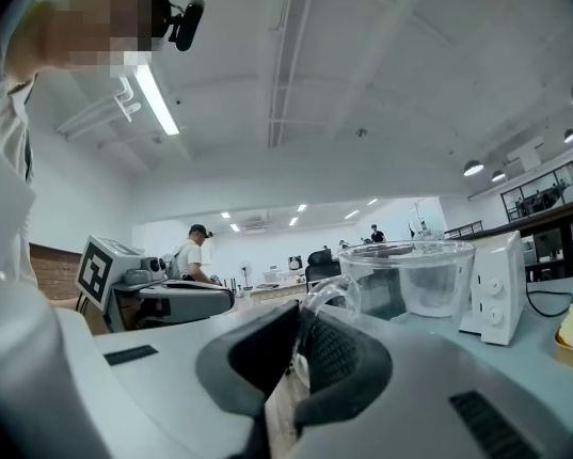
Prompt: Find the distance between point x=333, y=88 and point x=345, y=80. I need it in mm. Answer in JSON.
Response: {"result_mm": 226}

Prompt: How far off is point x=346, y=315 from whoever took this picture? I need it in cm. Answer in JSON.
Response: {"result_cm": 8.3}

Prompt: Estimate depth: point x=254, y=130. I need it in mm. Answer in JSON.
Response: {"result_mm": 2681}

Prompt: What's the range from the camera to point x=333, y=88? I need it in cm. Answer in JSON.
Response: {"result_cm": 199.1}

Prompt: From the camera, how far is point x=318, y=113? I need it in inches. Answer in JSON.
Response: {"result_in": 99.2}

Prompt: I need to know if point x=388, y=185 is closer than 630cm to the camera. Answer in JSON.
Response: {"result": true}

